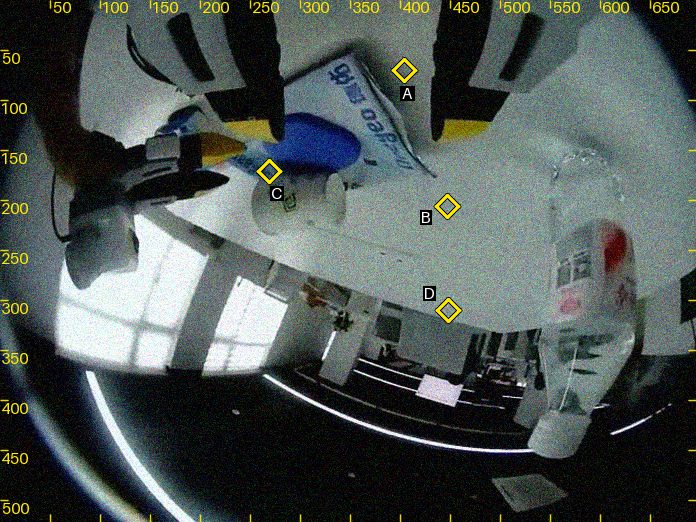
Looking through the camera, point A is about 4.2 inches away.
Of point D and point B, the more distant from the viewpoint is point D.
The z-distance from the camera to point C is 10.2 inches.
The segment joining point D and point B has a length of 22.5 inches.
